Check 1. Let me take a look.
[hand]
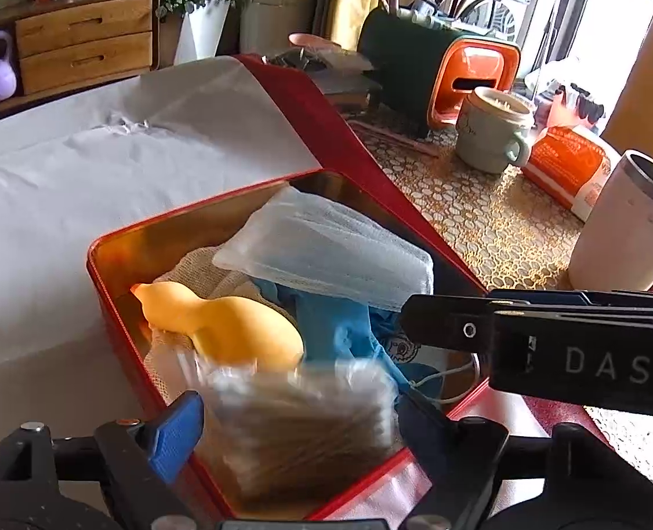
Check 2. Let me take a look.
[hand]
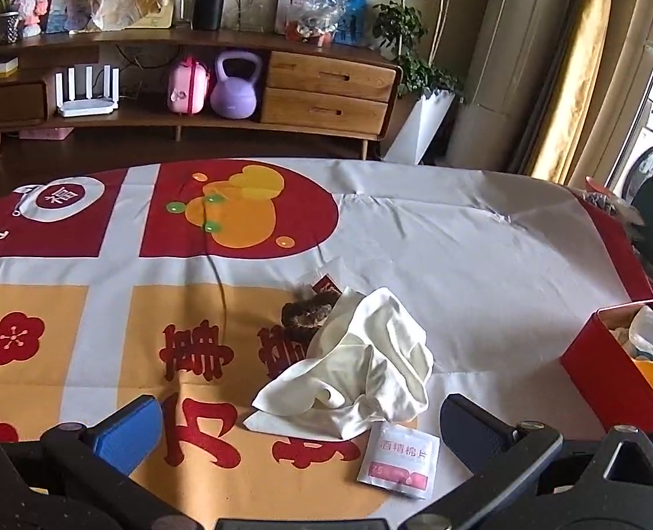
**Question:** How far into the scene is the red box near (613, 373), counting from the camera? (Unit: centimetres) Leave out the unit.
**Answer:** 30.1

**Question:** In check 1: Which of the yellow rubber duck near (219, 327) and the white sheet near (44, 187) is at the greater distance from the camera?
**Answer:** white sheet

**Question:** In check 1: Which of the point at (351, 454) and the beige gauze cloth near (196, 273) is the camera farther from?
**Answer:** beige gauze cloth near (196, 273)

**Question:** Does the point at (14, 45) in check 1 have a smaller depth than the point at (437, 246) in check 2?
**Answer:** no

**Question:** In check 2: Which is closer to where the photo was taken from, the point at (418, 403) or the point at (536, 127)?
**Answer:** point at (418, 403)

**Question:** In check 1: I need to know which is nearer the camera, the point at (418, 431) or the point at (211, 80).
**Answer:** point at (418, 431)

